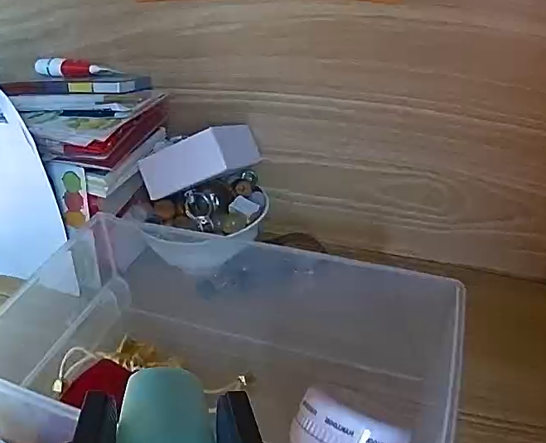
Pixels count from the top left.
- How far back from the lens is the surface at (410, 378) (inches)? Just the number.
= 12.8
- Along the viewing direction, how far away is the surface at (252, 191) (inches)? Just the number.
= 16.4
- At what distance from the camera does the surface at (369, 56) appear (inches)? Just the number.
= 14.5
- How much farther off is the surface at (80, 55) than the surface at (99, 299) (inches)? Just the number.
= 2.7
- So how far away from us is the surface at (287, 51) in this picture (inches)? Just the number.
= 15.2
